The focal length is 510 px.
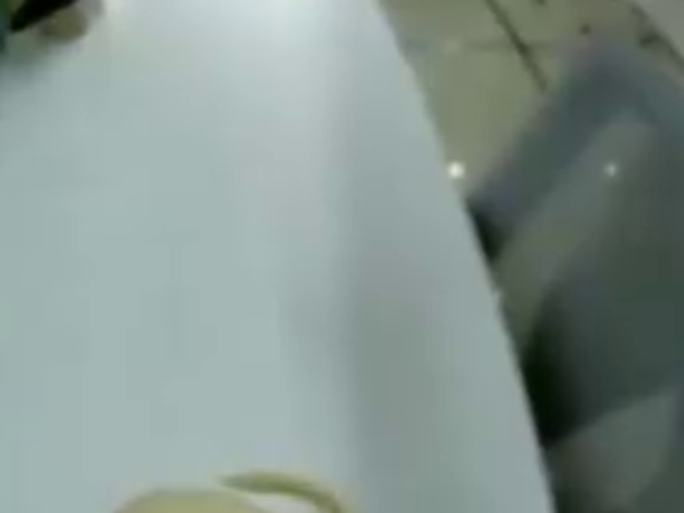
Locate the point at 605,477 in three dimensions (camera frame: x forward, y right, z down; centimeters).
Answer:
(26.5, 16.5, 12.7)

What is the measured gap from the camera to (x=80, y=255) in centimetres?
35.8

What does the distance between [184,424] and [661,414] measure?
0.277 metres

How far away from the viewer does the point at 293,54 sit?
0.498 m

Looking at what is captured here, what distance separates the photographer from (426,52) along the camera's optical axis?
1.960 metres

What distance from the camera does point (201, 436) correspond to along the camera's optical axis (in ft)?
0.886

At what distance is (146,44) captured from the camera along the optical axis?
21.72 inches

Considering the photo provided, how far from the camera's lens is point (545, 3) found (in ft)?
7.397

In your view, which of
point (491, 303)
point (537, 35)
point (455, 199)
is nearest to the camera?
point (491, 303)

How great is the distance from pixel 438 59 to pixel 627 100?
1810 mm

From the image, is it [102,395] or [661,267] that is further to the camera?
[102,395]

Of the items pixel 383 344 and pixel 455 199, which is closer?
pixel 383 344

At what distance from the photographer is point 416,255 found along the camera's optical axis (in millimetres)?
337

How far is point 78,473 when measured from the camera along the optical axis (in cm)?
25.9

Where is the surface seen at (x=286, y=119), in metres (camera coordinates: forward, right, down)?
(0.431, -0.046, -0.119)

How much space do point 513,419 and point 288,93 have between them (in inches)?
13.27

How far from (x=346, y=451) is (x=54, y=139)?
422mm
